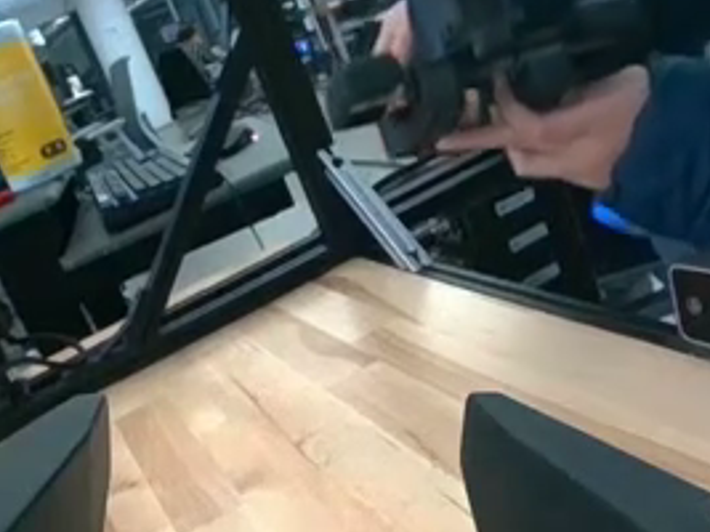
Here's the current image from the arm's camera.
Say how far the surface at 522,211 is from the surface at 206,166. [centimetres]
33.0 cm
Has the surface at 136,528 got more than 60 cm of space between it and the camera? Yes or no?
No
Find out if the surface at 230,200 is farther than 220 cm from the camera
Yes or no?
No
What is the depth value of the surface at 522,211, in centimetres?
90.6 cm
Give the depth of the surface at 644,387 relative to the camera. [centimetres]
46.7 cm
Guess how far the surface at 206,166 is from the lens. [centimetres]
77.0 cm
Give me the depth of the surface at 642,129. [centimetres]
44.6 cm
